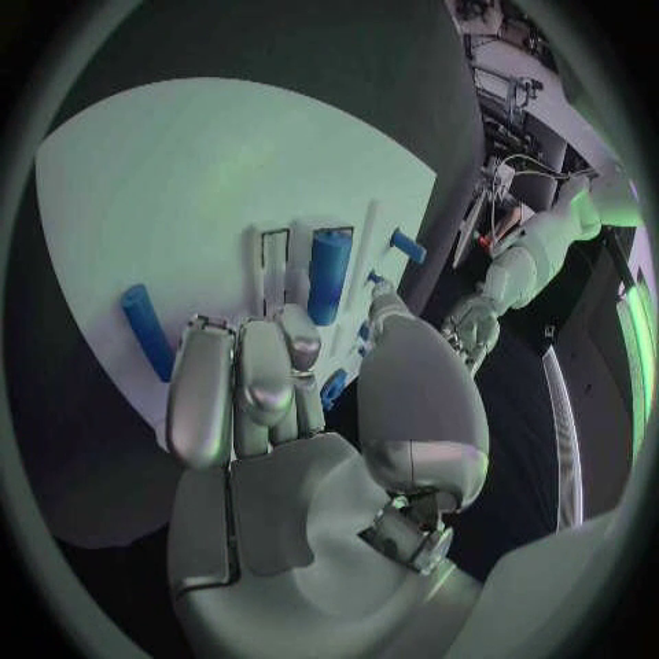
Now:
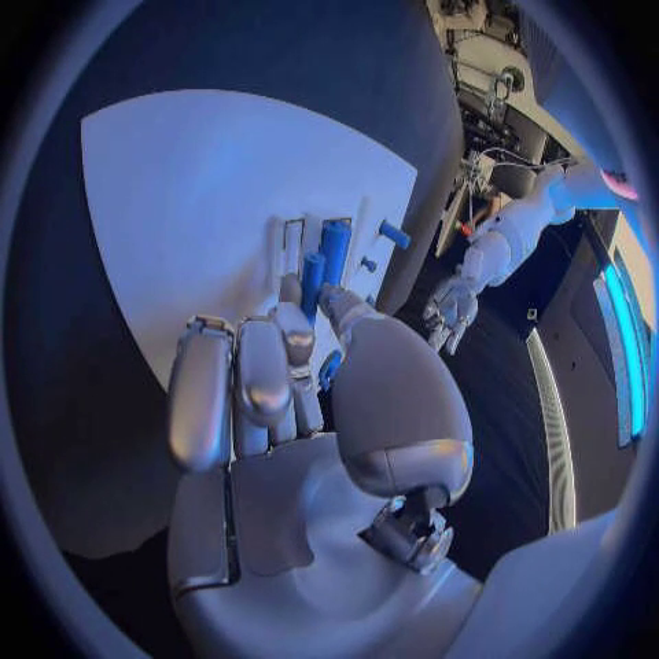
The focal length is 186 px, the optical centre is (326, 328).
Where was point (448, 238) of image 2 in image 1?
[465, 251]
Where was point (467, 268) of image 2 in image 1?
[489, 287]
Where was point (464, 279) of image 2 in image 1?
[486, 299]
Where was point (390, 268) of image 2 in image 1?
[402, 285]
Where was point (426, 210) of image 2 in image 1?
[443, 220]
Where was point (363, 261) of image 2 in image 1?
[370, 276]
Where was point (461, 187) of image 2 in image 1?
[481, 196]
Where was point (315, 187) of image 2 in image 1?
[305, 188]
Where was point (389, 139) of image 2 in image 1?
[402, 134]
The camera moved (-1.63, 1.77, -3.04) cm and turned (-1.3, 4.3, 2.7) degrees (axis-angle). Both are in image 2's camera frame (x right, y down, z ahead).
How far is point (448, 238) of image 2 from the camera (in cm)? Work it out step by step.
Same point in image 1: (465, 251)
Lens distortion: too large to triangulate
Depth: about 143.4 cm
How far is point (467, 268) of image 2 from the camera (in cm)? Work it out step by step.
Same point in image 1: (489, 287)
Lens distortion: too large to triangulate
Depth: about 30.3 cm
